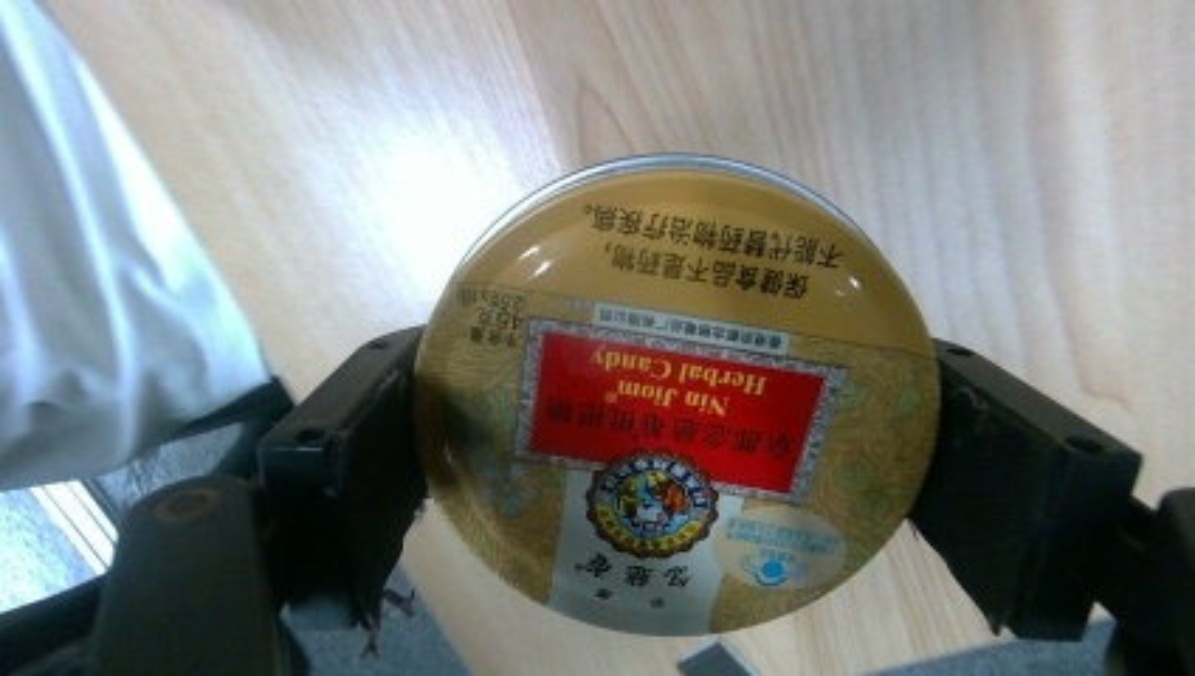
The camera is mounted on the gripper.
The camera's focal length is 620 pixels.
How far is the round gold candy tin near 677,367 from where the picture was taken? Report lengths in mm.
About 76 millimetres from the camera.
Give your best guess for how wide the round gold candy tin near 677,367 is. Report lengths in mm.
67 millimetres, roughly.
